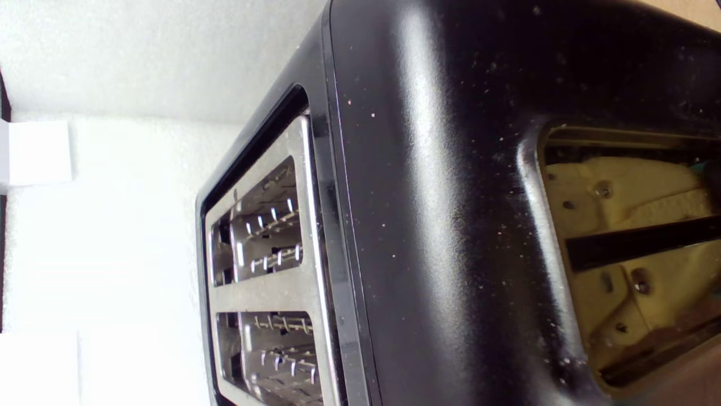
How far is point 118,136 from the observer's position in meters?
0.47

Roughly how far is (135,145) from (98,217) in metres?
0.09

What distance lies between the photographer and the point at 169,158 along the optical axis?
488 millimetres

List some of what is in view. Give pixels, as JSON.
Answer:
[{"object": "recessed end panel", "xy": [619, 225]}]

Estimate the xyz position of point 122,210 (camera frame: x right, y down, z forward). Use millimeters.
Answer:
(-240, -2, 448)

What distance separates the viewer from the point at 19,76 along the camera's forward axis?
0.41m

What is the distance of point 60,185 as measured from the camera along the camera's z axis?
16.97 inches

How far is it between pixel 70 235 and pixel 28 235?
3.5cm

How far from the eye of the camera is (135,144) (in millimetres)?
478

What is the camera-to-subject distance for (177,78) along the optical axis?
17.61 inches

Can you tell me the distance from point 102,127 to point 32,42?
0.11 meters

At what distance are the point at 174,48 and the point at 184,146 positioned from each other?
4.88 inches

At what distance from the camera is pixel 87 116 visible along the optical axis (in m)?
0.47

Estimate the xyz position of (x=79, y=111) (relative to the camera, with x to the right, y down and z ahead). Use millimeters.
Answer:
(-297, -111, 464)

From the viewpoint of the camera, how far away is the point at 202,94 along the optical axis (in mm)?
476
